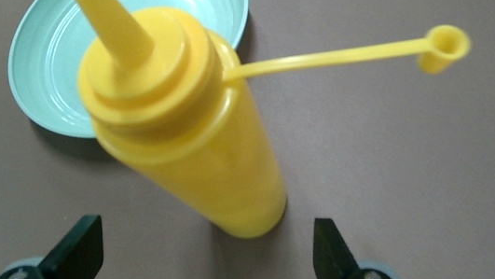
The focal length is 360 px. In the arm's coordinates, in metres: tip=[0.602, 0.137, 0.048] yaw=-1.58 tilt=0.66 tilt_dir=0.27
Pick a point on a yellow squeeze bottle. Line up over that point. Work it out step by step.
Yellow squeeze bottle: at (180, 125)
Where the gripper would land: (211, 226)
Error right in the picture ~ 0.016 m (measured parallel to the ground, though from here the point appears left of the landing spot)
Error up in the picture ~ 0.009 m
Picture right, in the arm's axes = (cos(yaw), sin(yaw)) = (cos(-1.58), sin(-1.58)) = (-0.009, -1.000)
Picture up, in the arm's axes = (-sin(yaw), cos(yaw)) = (1.000, -0.009)
Move = error right * picture right + error up * picture up = 0.016 * (-0.009, -1.000) + 0.009 * (1.000, -0.009) = (0.009, -0.016) m
New position = tip + move = (0.602, 0.137) + (0.009, -0.016) = (0.611, 0.121) m
Distance to move = sqrt(0.009**2 + (-0.016)**2) = 0.018 m
Lined up to begin with (within 0.02 m)? 0.018 < 0.02, so yes
